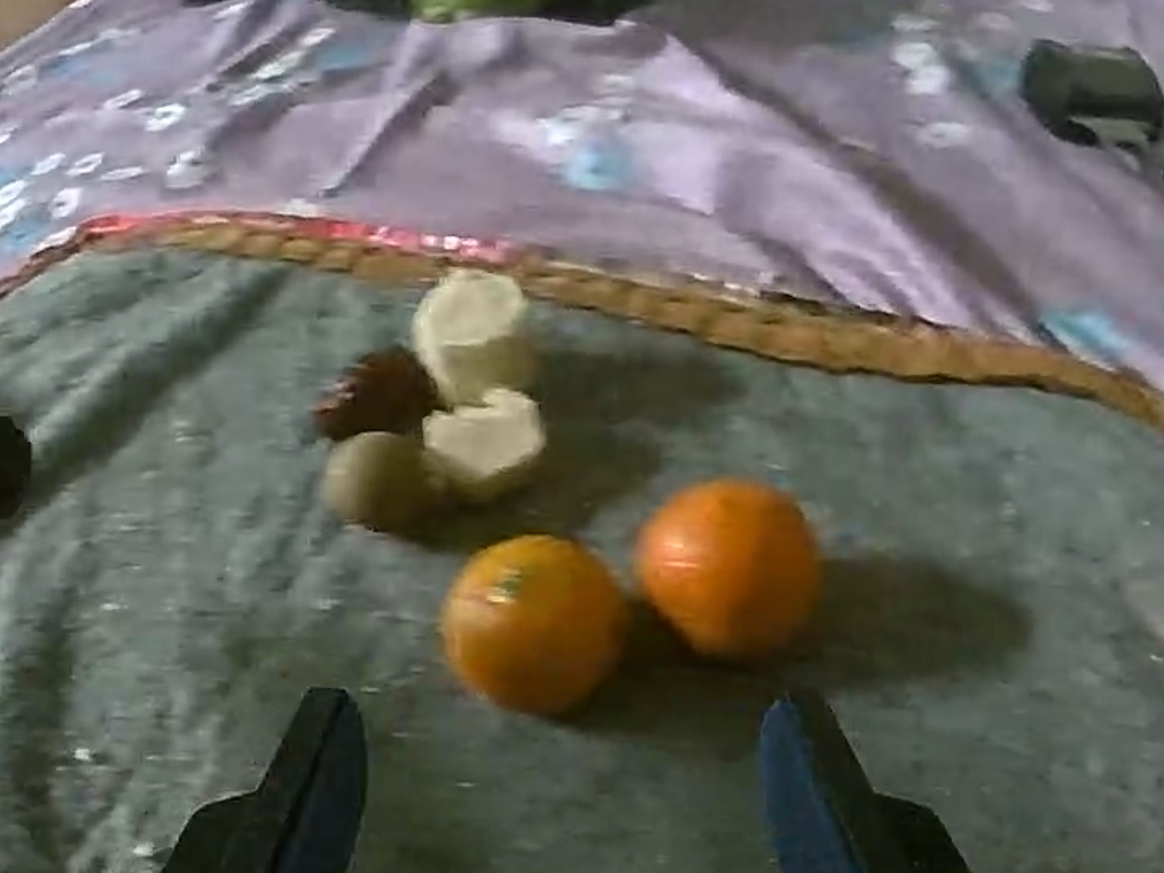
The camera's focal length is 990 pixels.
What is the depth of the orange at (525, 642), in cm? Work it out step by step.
Real span ≈ 3.3 cm
Opposite edges: (495, 703), (575, 543)
Apparent span = sqrt((575 - 495)^2 + (703 - 543)^2) = 179 px
Distance from the camera = focal length * real span / apparent span = 990 * 3.3 / 179 = 18.3 cm
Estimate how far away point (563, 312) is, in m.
0.266
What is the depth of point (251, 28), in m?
0.498
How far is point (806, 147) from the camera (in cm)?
29.0
